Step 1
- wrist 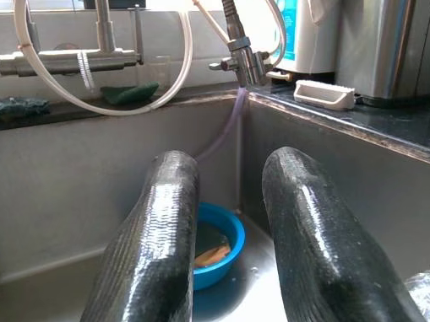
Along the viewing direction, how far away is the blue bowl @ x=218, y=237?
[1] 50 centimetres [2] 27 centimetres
1

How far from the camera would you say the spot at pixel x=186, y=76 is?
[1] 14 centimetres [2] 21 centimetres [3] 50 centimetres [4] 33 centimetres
3

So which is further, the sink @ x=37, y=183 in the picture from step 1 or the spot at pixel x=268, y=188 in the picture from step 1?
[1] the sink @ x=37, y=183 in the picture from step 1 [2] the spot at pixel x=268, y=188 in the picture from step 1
1

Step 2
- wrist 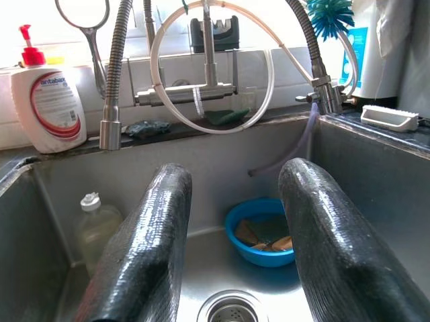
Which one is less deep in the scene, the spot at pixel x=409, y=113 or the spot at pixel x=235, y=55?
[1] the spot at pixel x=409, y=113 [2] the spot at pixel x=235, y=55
1

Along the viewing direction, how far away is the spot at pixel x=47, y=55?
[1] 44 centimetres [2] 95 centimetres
1

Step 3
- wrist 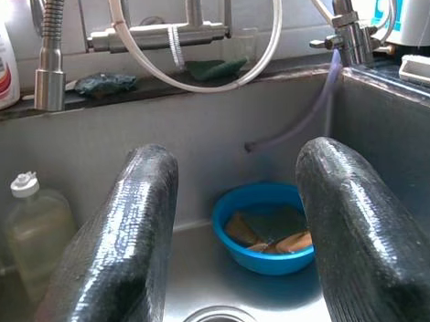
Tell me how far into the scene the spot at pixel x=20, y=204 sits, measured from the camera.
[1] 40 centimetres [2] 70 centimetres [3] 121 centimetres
1

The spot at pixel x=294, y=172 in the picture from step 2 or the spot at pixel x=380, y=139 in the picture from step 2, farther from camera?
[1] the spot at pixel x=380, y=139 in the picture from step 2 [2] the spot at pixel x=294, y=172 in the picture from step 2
1

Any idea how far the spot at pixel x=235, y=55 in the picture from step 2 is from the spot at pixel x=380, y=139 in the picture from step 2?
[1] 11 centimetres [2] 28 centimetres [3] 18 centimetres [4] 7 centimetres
2

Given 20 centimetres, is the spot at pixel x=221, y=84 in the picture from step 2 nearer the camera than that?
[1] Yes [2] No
2

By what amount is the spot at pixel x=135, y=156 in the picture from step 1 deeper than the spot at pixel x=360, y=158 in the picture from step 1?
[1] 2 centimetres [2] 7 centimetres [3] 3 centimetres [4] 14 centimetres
4

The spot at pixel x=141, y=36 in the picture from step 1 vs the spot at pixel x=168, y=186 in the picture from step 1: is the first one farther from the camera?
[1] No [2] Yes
2

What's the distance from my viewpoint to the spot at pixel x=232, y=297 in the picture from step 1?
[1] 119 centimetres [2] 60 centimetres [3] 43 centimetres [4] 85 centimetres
3

